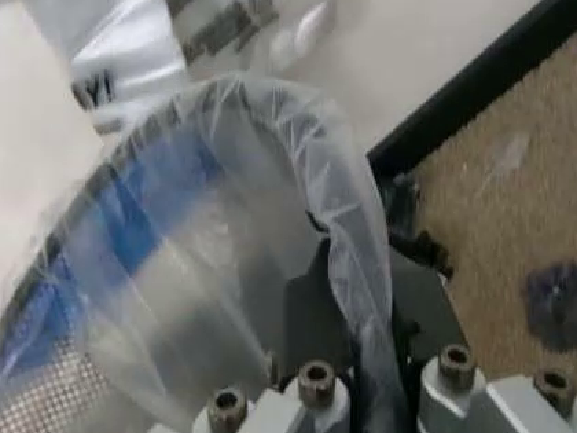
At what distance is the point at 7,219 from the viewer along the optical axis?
484 millimetres

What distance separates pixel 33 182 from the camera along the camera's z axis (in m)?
0.462

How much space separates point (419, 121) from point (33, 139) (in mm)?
392

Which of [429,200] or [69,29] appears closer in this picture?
[69,29]

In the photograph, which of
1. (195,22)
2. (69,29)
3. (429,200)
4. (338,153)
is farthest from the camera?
(429,200)

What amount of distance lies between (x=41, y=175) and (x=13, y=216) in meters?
0.059

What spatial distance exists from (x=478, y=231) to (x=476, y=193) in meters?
0.034

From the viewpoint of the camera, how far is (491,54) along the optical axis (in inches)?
17.75

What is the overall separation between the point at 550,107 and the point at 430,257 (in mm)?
159

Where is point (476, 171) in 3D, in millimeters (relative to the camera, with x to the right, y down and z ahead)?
(196, -35, 461)

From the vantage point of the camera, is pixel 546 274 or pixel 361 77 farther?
pixel 361 77

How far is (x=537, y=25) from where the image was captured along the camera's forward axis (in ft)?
1.431

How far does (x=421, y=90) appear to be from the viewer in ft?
1.540

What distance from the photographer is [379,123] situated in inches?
19.13

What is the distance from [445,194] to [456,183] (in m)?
0.014

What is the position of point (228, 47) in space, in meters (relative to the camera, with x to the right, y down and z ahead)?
(-0.054, -0.113, 0.409)

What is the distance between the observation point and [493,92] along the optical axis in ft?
1.545

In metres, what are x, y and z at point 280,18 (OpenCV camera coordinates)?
(-0.006, -0.128, 0.394)

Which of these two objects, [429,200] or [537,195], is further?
[429,200]

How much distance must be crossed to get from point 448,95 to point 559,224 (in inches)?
5.88

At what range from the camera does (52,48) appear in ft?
1.090

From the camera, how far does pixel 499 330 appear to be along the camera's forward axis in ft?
1.265

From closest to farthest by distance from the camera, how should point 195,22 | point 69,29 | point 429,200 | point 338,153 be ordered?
1. point 338,153
2. point 69,29
3. point 195,22
4. point 429,200
